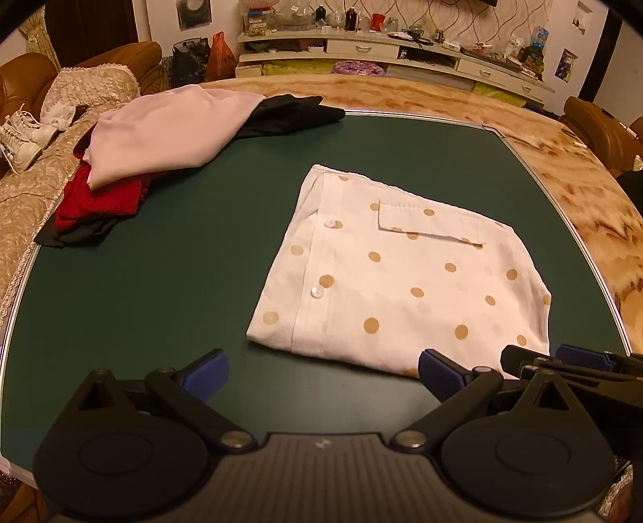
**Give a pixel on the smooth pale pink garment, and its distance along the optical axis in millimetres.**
[169, 137], 346 millimetres

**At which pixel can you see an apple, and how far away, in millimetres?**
No apple in view, so I can't say.

